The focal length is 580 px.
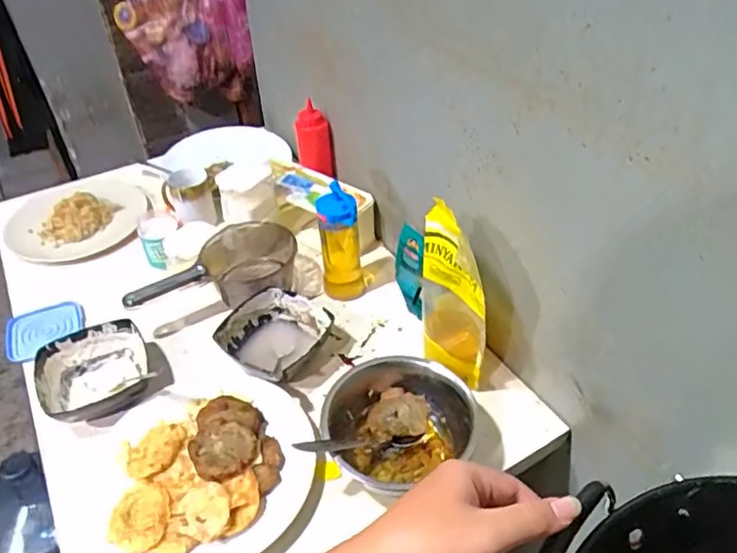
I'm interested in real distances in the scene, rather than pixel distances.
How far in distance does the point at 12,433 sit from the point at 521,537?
5.612ft

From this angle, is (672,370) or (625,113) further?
(672,370)

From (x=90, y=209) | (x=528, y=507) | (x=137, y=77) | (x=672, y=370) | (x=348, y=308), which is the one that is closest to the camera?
(x=528, y=507)

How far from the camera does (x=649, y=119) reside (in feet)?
1.617

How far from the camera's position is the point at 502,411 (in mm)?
788

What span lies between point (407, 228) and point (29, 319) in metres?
0.609

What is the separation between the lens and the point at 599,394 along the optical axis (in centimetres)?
67.3

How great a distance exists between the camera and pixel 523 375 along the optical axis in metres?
0.818

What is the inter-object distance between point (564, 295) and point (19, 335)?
0.797 m

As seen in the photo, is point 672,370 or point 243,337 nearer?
point 672,370

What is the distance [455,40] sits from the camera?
0.767 metres

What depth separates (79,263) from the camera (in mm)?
1039

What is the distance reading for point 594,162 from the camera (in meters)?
0.567

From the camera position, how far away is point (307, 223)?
1.096m

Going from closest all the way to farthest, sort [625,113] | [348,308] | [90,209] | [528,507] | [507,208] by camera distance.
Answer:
[528,507] < [625,113] < [507,208] < [348,308] < [90,209]

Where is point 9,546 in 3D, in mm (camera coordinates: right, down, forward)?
(-632, 476, 1029)

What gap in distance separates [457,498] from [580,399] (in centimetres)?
42.5

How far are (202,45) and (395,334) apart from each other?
57.08 inches

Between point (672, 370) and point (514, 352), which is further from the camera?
point (514, 352)

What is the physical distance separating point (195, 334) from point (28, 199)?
0.532m

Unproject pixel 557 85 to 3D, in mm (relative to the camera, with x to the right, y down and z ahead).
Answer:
(185, -186, 571)

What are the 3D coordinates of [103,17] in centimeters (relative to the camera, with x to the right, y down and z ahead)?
(-84.4, -82.3, 186.0)

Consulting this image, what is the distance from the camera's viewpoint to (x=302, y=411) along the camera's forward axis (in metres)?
0.801
